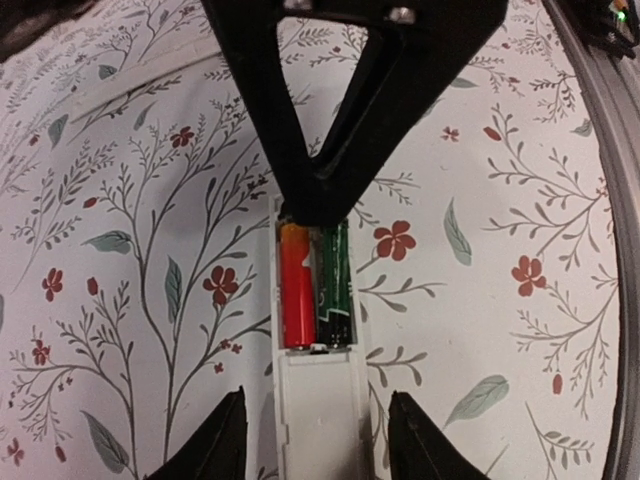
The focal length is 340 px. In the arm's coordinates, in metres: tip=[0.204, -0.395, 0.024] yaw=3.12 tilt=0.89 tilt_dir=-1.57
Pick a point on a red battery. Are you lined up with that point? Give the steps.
Red battery: pixel (296, 284)
Spot straight below the gripper: (318, 407)
Gap right in the picture ≈ -0.008 m
Gap up in the picture ≈ 0.040 m
Picture right, in the arm's axes = (cos(yaw), sin(yaw)) = (cos(3.12), sin(3.12)) = (-1.000, 0.022)
Picture up, in the arm's axes = (-sin(yaw), cos(yaw)) = (-0.022, -1.000)
Move = gap right · picture right + gap up · picture up = -0.008 · (-1.000, 0.022) + 0.040 · (-0.022, -1.000) = (0.007, -0.040) m
Target = tip + move = (0.204, -0.395) + (0.007, -0.040) = (0.211, -0.435) m
Distance to move = √(0.007² + (-0.040)²) = 0.041 m
Lined up (within 0.02 m)? 0.041 ≥ 0.02, so no
